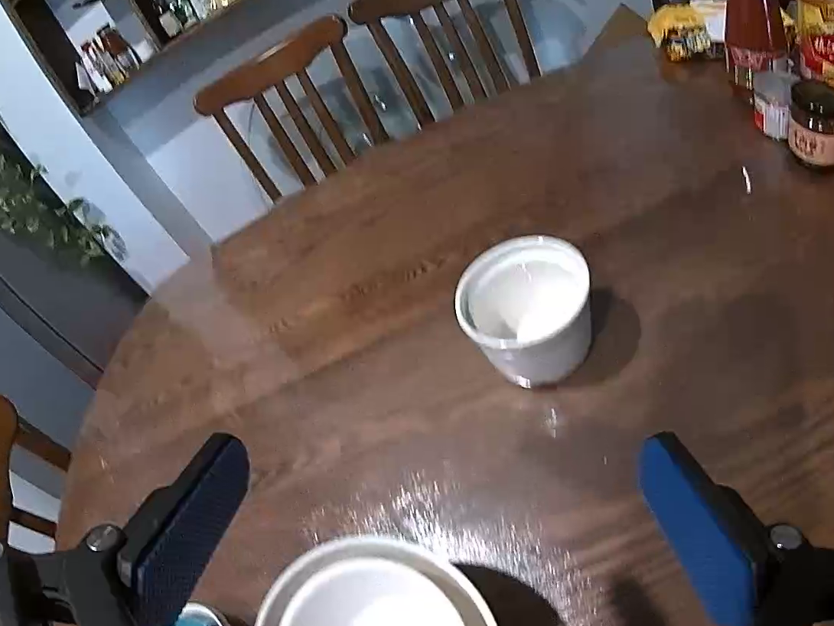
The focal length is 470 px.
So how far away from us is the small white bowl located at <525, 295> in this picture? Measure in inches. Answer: ~12.5 in.
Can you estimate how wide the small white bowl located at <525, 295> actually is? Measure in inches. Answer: ~3.2 in.
